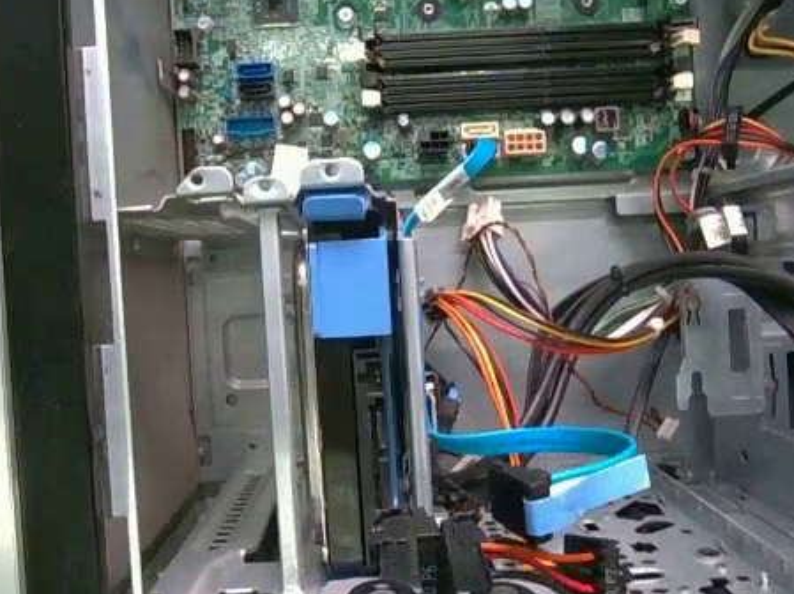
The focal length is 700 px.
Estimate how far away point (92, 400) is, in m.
0.178
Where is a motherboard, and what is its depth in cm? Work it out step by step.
Pixel: (391, 4)
Edge pixels: (174, 15), (694, 15)
Size in the image = 694 - 174 = 520 px
Real size ~ 25.1 cm
Distance from the camera = focal length * real size / size in the image = 700 * 25.1 / 520 = 33.8 cm
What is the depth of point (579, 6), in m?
0.336
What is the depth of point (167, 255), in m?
0.316
